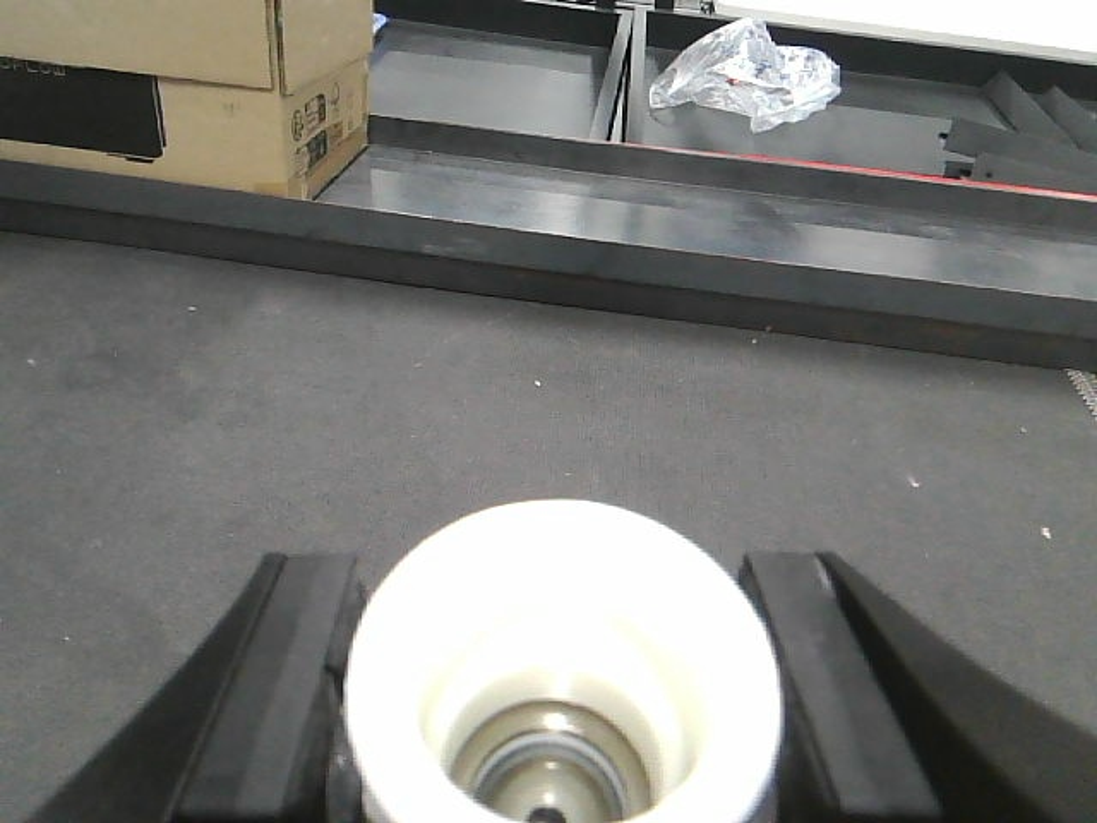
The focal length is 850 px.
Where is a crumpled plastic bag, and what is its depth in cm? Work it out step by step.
Location: (744, 71)
Endpoints: (676, 58), (838, 95)
Size in the image = sqrt((838 - 676)^2 + (95 - 58)^2) = 166 px
True size: about 28.5 cm
Distance = focal length * true size / size in the image = 850 * 28.5 / 166 = 145.9 cm
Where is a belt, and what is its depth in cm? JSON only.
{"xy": [256, 395], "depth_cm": 69.3}
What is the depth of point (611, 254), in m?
0.787
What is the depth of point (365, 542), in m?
0.586
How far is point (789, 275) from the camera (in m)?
0.783
